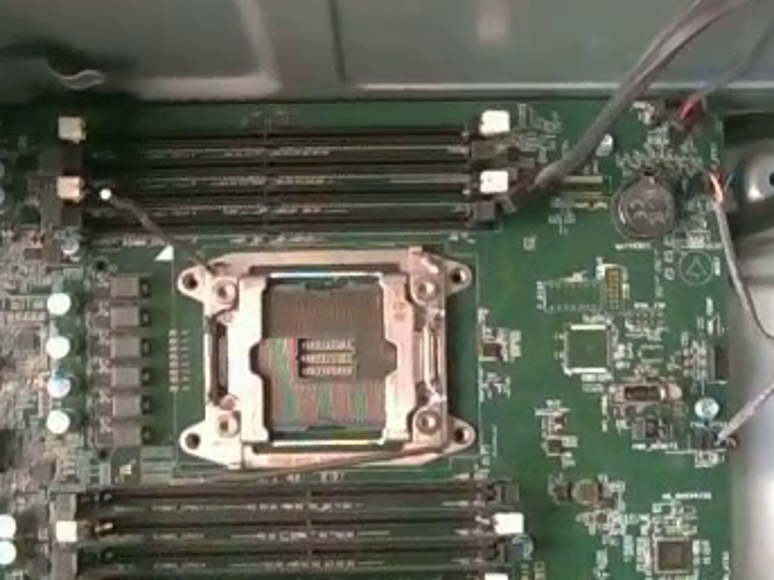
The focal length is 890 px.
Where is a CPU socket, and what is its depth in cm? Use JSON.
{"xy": [326, 364], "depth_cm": 31.3}
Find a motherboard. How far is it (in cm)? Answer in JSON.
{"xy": [305, 420], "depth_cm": 31.1}
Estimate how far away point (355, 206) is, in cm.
31.5
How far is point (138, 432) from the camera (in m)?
0.308
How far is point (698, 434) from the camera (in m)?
0.315
